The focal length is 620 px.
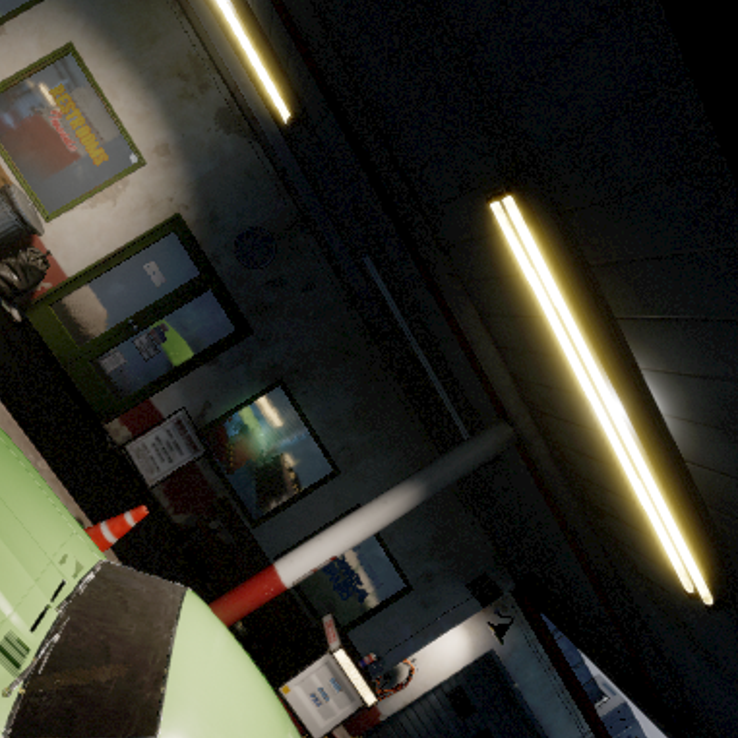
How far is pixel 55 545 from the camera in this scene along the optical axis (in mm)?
3272

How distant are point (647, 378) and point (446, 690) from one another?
32.0 feet

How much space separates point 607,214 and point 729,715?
4.91m

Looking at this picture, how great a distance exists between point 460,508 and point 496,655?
3602 millimetres

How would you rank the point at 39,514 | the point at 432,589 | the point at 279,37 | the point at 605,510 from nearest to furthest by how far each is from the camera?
1. the point at 39,514
2. the point at 605,510
3. the point at 279,37
4. the point at 432,589

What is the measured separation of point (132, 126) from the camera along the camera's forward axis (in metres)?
8.42

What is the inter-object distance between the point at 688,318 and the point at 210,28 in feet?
25.2

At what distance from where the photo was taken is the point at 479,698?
11.5 meters

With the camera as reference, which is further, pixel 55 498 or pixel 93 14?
pixel 93 14

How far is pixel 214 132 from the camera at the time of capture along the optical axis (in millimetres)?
8645

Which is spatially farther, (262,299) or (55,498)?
(262,299)

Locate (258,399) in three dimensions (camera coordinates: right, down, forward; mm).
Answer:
(-1660, 482, 9143)

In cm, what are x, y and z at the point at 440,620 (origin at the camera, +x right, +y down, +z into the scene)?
(116, 416, 1002)

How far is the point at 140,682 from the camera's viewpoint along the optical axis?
101 inches

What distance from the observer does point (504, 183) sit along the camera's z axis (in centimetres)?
352

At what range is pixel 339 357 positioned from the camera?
928cm

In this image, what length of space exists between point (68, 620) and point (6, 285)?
635 centimetres

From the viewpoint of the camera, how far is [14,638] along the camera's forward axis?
248 centimetres

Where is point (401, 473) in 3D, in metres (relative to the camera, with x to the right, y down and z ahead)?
(0.50, 1.66, 9.65)

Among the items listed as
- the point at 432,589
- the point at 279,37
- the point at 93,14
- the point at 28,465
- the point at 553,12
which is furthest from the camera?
the point at 432,589

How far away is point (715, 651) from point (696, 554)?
1.55 m

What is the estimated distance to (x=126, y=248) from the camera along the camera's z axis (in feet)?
28.2

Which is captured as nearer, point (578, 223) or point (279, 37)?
point (578, 223)
